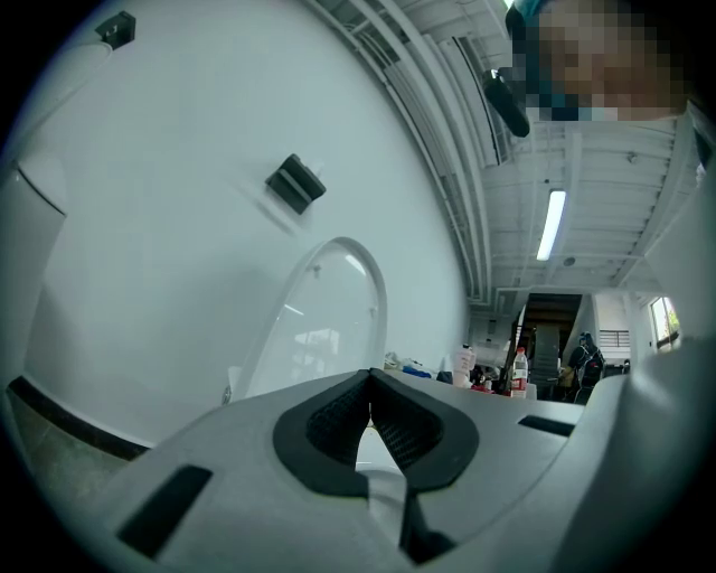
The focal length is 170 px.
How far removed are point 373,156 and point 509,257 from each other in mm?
2968

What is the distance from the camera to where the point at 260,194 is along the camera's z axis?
458 mm

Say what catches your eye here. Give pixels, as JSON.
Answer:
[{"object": "white wall", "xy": [169, 292]}, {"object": "lit ceiling lamp", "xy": [550, 225]}]

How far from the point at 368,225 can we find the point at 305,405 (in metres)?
0.874

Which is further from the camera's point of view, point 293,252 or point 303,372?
point 293,252

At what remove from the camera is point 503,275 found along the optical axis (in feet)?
9.150

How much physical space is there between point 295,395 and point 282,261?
1.724ft

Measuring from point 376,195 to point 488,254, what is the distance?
7.767 feet

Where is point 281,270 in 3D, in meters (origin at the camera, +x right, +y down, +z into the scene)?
(-0.260, -0.052, 0.521)

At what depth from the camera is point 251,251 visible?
0.449 m

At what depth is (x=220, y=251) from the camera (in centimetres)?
38.6

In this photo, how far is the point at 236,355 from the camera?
40.7 cm

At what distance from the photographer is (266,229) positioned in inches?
19.01

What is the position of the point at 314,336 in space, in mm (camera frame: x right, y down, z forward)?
(-113, 123, 399)

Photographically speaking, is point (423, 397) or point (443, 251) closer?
point (423, 397)

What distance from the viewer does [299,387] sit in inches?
3.08

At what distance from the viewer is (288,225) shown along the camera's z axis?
1.761 ft

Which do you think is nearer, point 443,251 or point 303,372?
point 303,372
